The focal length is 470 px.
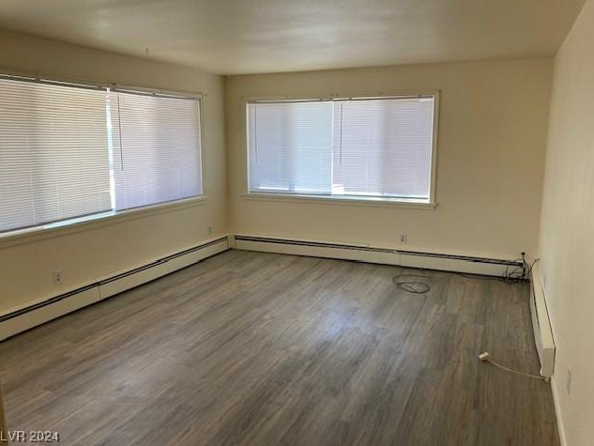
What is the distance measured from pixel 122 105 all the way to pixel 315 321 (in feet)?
9.35

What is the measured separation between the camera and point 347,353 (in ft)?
11.2

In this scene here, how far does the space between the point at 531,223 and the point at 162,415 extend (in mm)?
4179

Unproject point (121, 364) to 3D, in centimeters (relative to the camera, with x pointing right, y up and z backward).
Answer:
(-121, -98, -322)

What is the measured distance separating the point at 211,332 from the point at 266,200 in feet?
9.50

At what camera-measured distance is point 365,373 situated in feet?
10.2

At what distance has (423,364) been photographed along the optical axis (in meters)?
3.23

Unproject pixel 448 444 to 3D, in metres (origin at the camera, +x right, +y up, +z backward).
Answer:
(0.77, -1.13, -2.38)

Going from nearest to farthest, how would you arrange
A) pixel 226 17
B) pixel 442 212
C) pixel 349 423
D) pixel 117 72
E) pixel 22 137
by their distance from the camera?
pixel 349 423 < pixel 226 17 < pixel 22 137 < pixel 117 72 < pixel 442 212

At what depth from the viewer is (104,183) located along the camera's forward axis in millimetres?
4522

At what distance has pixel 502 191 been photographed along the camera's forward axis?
507 cm

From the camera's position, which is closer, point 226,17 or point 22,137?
point 226,17

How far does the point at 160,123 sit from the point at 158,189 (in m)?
0.73

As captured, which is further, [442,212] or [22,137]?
[442,212]

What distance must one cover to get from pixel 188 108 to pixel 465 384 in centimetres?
433

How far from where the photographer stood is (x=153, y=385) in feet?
9.67

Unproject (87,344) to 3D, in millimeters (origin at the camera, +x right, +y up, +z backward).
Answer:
(-1592, -921, -3544)

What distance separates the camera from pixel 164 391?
2883 millimetres

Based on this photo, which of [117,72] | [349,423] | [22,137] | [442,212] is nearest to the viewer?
[349,423]

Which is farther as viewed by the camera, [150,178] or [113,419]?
[150,178]

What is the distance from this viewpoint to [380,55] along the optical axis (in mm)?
4595

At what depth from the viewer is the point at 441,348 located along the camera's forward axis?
3.47 m

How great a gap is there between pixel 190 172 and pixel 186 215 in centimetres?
54
